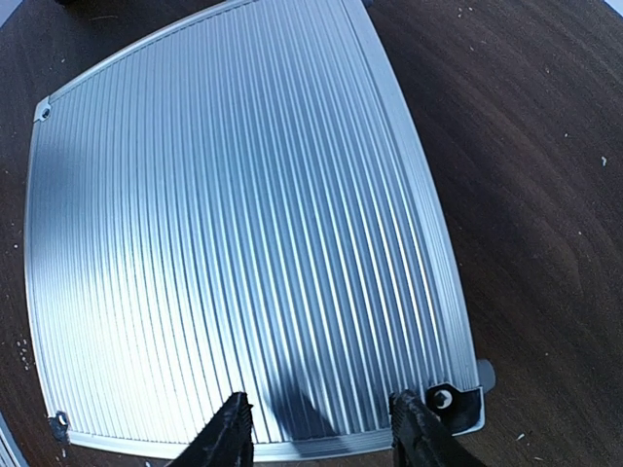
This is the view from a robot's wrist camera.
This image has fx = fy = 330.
Straight-line distance, the surface at (515, 351) to the surface at (246, 436): 5 inches.
Looking at the surface at (515, 351) and the surface at (423, 121), the camera sits closer to the surface at (515, 351).
As far as I can tell, the surface at (102, 447) is 4 inches from the camera.
Of the surface at (246, 436) and the surface at (272, 218), the one in front from the camera's view is the surface at (246, 436).
Comparing the surface at (570, 171) and the surface at (304, 21), the smaller distance from the camera belongs to the surface at (304, 21).
The surface at (570, 171) lies at a distance from the surface at (304, 21) of about 7 inches.
